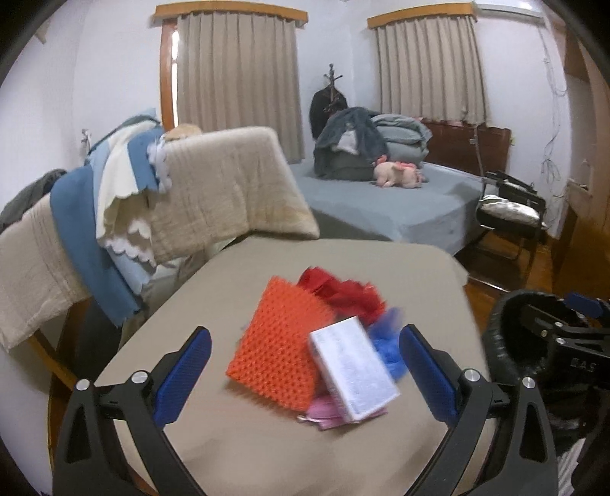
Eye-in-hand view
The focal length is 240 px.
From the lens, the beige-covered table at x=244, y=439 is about 196mm away.
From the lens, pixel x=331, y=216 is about 970mm away.
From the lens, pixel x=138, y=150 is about 349mm away.
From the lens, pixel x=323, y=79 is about 2394mm away.
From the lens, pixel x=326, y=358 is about 213mm away.
